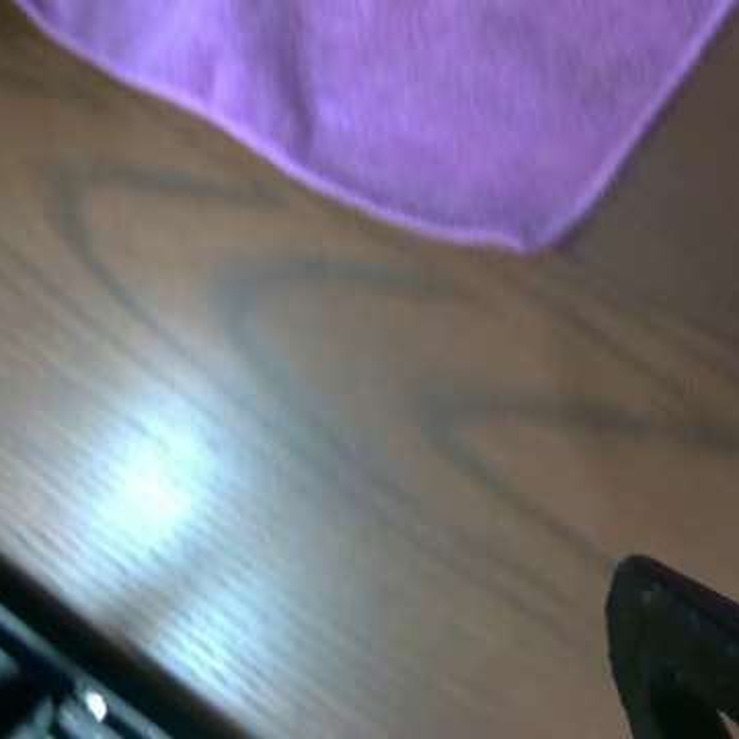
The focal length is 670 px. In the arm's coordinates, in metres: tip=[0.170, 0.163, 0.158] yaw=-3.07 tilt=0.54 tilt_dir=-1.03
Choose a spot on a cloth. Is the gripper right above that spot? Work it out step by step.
Cloth: pixel (456, 113)
Spot straight below the gripper: (399, 476)
Error right in the picture ~ 0.022 m
Error up in the picture ~ 0.138 m
Picture right, in the arm's axes = (cos(yaw), sin(yaw)) = (cos(-3.07), sin(-3.07)) = (-0.997, -0.072)
Picture up, in the arm's axes = (-sin(yaw), cos(yaw)) = (0.072, -0.997)
Move = error right * picture right + error up * picture up = 0.022 * (-0.997, -0.072) + 0.138 * (0.072, -0.997) = (-0.012, -0.139) m
New position = tip + move = (0.170, 0.163) + (-0.012, -0.139) = (0.158, 0.024) m
Length of the move = sqrt((-0.012)**2 + (-0.139)**2) = 0.140 m
Lined up (within 0.02 m)? 0.140 >= 0.02, so no
